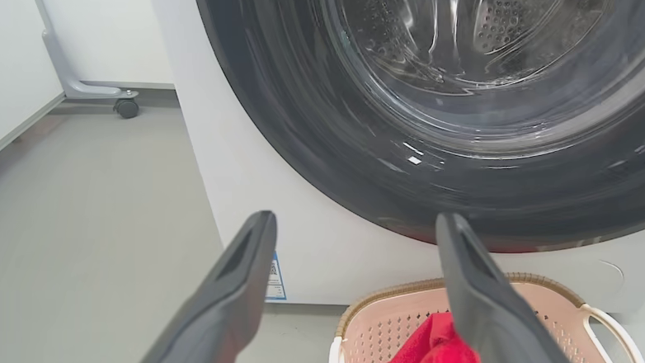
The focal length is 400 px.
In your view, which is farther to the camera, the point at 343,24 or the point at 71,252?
the point at 71,252

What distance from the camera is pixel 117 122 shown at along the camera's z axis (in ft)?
3.731

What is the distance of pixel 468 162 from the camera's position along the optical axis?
381mm

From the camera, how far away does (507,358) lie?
0.062m

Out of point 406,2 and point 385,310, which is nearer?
point 406,2

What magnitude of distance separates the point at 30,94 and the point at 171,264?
2.061ft

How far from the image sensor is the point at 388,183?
0.399 meters

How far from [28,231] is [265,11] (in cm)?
70.8

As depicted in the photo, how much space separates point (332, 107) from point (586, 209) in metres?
0.258

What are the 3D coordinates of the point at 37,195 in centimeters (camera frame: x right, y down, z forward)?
(-58.5, 3.0, 87.6)

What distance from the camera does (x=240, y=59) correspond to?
0.349 metres

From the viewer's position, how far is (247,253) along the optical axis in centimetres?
8.7

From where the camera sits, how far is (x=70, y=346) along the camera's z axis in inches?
22.95

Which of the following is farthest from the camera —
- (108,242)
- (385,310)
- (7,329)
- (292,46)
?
(108,242)

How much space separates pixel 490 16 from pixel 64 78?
3.723 ft

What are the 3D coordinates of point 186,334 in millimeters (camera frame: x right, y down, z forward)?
(-23, 26, 70)

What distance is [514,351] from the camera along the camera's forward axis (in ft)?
0.202

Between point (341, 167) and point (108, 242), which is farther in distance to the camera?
point (108, 242)

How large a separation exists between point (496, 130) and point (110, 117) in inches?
42.96

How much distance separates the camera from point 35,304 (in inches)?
25.46

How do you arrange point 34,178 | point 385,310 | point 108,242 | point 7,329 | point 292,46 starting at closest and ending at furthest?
point 292,46
point 385,310
point 7,329
point 108,242
point 34,178

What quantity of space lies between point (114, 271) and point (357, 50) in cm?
55.9

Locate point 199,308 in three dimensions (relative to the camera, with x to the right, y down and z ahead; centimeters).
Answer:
(-2.2, 2.3, 7.5)
